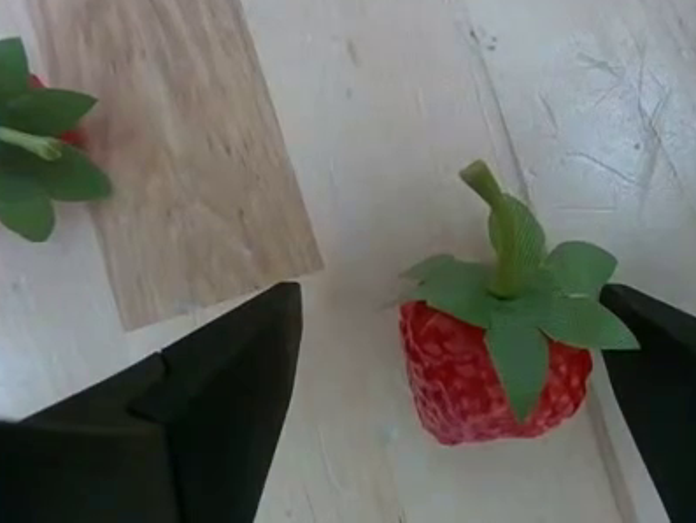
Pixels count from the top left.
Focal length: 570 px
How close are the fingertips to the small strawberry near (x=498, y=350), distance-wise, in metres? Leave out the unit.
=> 0.029
